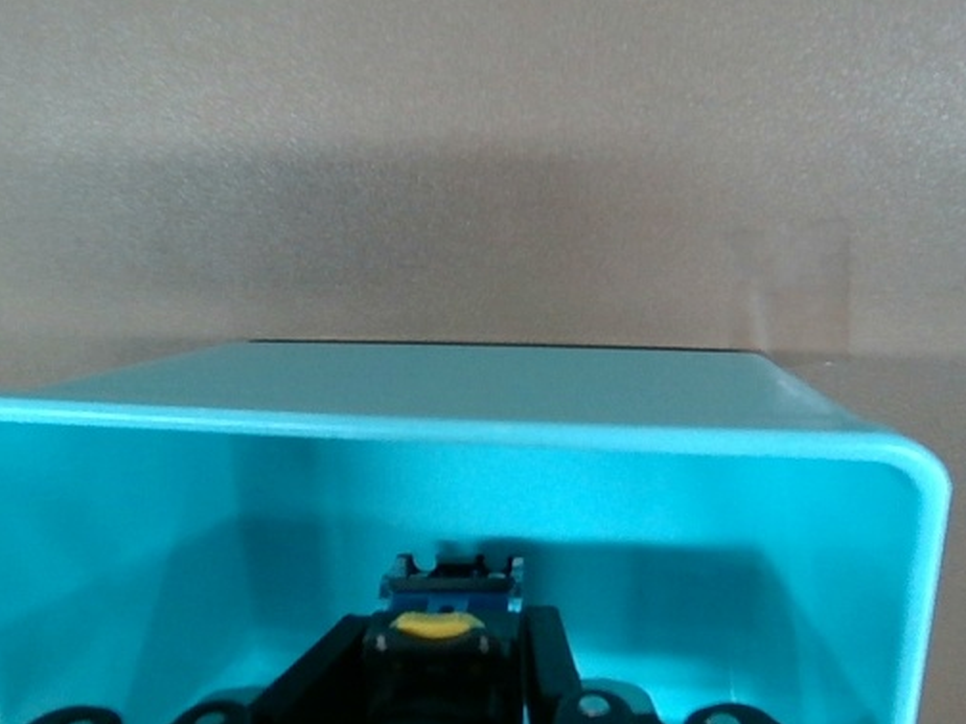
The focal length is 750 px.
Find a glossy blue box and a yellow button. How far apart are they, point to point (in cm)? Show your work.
Glossy blue box: at (158, 527), depth ≈ 15.9 cm
Yellow button: at (432, 627), depth ≈ 13.7 cm
Gap in the image plane ≈ 6.2 cm
Depth gap = 15.9 - 13.7 = 2.2 cm
Distance = √(gap in the image plane² + depth gap²) = √(6.2² + 2.2²) = 6.6 cm
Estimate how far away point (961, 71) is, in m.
0.144
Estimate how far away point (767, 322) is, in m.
0.162
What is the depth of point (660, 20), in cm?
15.1
